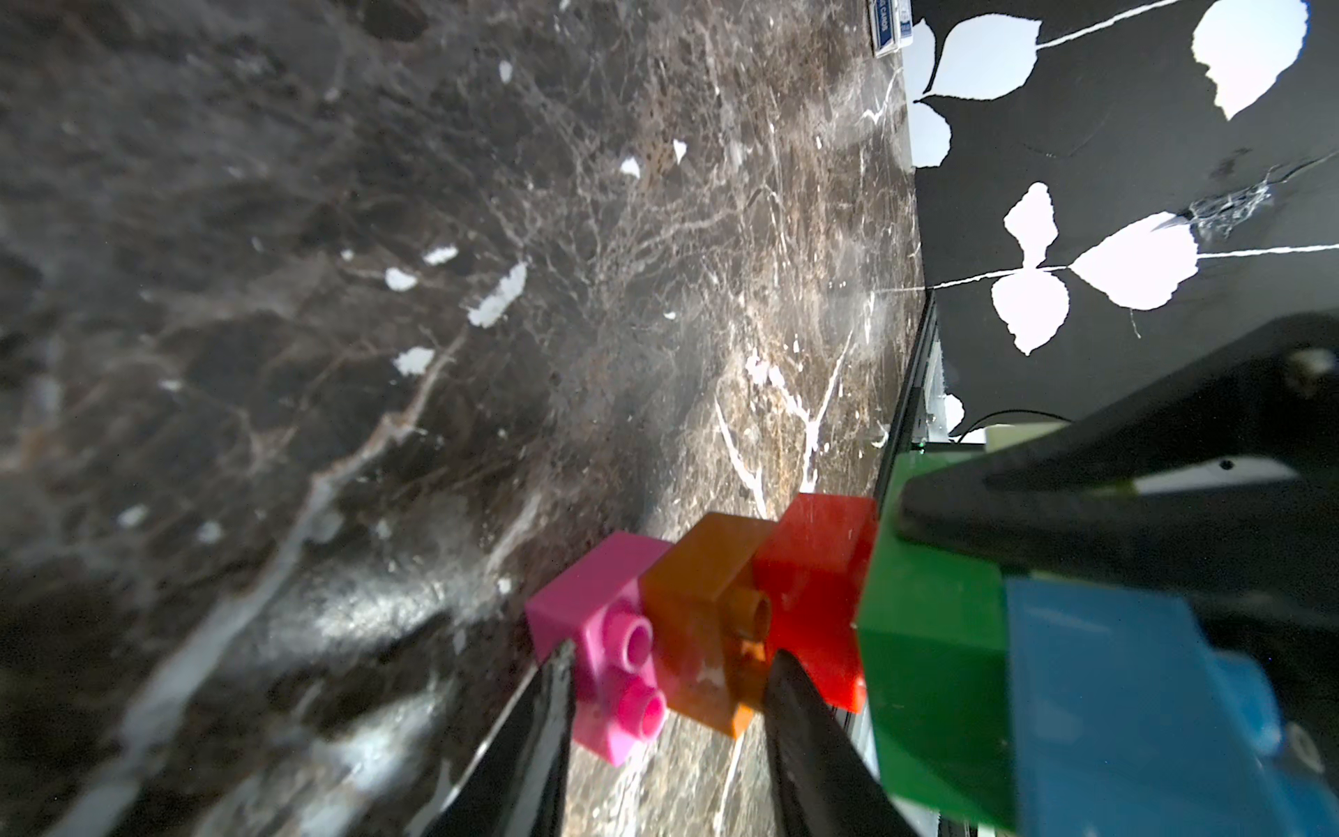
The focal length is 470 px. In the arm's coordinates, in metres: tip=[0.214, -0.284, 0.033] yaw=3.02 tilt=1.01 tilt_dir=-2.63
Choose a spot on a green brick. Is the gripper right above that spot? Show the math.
Green brick: pixel (932, 632)
Spot straight below the gripper: (658, 671)
Error right in the picture ≈ 0.000 m
Error up in the picture ≈ 0.019 m
Picture right, in the arm's axes = (cos(yaw), sin(yaw)) = (cos(3.02), sin(3.02)) = (-0.993, 0.121)
Picture up, in the arm's axes = (-sin(yaw), cos(yaw)) = (-0.121, -0.993)
Move = error right × picture right + error up × picture up = 0.000 × (-0.993, 0.121) + 0.019 × (-0.121, -0.993) = (-0.002, -0.019) m
Target = tip + move = (0.214, -0.284) + (-0.002, -0.019) = (0.212, -0.303) m
Length of the move = √((-0.002)² + (-0.019)²) = 0.019 m
Lined up (within 0.02 m)? 0.019 < 0.02, so yes
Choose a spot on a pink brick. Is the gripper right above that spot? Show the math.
Pink brick: pixel (588, 605)
Spot straight below the gripper: (658, 671)
Error right in the picture ≈ -0.010 m
Error up in the picture ≈ 0.013 m
Picture right, in the arm's axes = (cos(yaw), sin(yaw)) = (cos(3.02), sin(3.02)) = (-0.993, 0.121)
Picture up, in the arm's axes = (-sin(yaw), cos(yaw)) = (-0.121, -0.993)
Move = error right × picture right + error up × picture up = -0.010 × (-0.993, 0.121) + 0.013 × (-0.121, -0.993) = (0.008, -0.014) m
Target = tip + move = (0.214, -0.284) + (0.008, -0.014) = (0.222, -0.298) m
Length of the move = √(0.008² + (-0.014)²) = 0.016 m
Lined up (within 0.02 m)? 0.016 < 0.02, so yes
